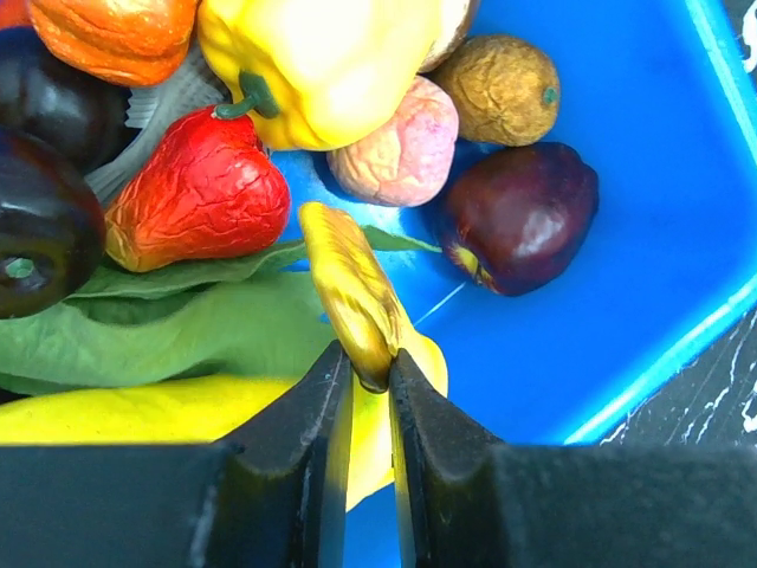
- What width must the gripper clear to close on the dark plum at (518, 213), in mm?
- 78mm.
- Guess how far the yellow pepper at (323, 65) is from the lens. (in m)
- 0.174m.
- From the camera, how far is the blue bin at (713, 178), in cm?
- 20.6cm.
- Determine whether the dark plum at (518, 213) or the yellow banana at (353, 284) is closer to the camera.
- The yellow banana.
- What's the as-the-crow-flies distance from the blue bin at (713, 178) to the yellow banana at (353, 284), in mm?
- 166mm.
